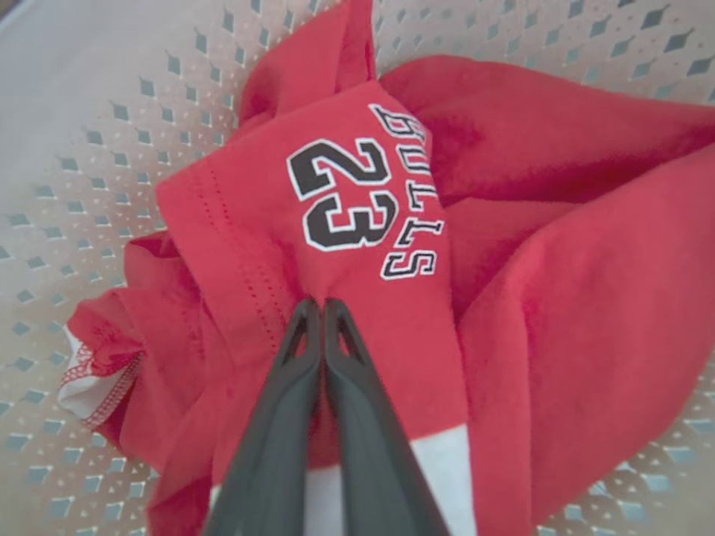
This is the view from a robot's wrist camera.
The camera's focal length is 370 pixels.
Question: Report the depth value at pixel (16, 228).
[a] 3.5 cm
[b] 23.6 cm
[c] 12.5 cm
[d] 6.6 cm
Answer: c

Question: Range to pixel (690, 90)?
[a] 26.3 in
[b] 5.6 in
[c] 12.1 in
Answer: b

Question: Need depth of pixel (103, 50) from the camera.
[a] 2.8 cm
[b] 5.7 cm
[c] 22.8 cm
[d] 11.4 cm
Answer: d

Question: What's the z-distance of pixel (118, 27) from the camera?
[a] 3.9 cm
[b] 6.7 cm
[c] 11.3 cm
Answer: c

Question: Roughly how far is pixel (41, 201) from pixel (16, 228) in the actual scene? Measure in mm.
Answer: 14 mm

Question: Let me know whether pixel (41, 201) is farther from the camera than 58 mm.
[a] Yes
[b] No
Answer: a

